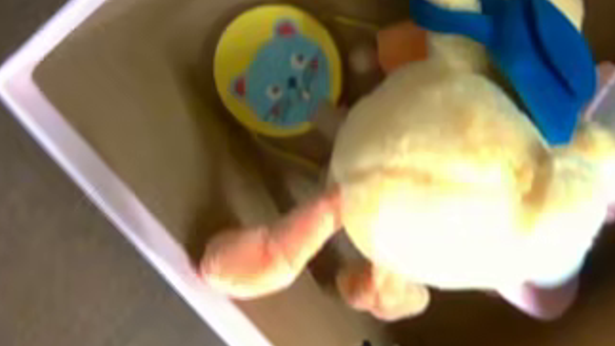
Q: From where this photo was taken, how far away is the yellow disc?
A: 9.1 in
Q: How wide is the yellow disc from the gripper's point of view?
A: 1.9 in
